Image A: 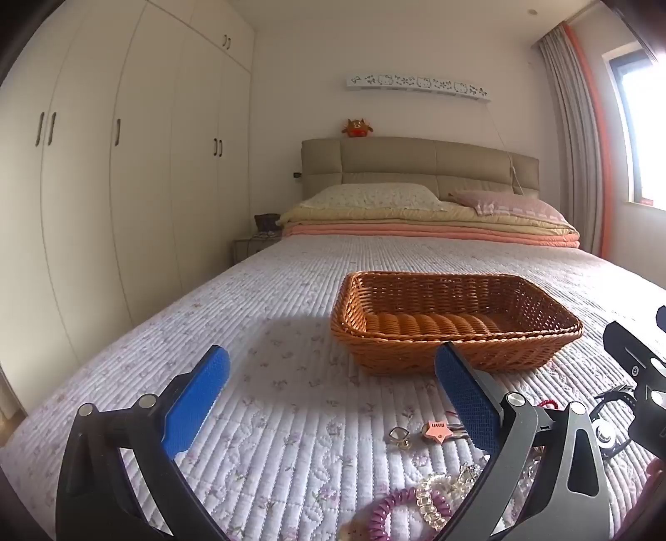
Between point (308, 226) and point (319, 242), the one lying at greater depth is point (308, 226).
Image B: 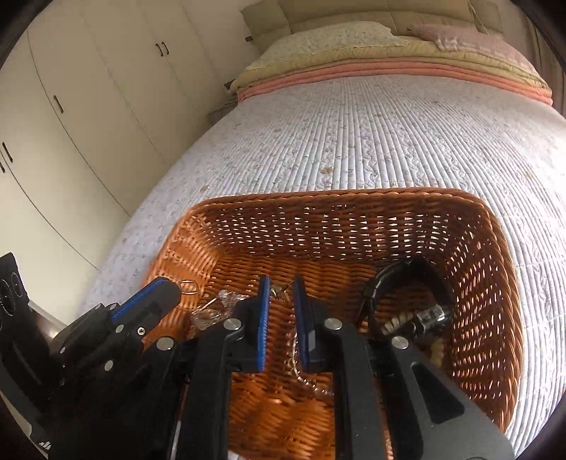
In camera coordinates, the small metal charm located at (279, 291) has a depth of 18.1 centimetres.
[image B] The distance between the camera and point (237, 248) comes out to 22.8 centimetres.
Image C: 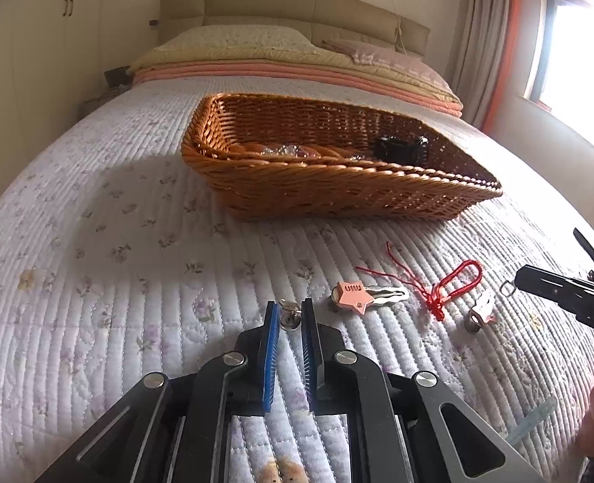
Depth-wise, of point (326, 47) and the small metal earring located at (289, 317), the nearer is the small metal earring located at (289, 317).
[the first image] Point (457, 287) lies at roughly 34.7 centimetres from the camera.
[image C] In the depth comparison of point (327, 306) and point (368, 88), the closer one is point (327, 306).
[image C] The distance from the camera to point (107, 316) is 11.2 centimetres.
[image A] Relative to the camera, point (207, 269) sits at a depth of 149.0 centimetres.
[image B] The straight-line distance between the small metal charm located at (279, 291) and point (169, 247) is 11.4 centimetres.
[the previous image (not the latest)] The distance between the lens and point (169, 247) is 19.3 centimetres.
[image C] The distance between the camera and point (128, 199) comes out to 18.9 centimetres.
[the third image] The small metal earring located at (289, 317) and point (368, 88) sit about 121.9 centimetres from each other.
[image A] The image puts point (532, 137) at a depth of 144.0 centimetres.
